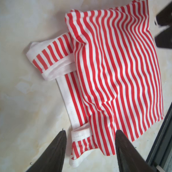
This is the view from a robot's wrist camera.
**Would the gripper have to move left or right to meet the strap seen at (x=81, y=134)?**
Left

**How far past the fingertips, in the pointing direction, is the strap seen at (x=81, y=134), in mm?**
Around 48 millimeters

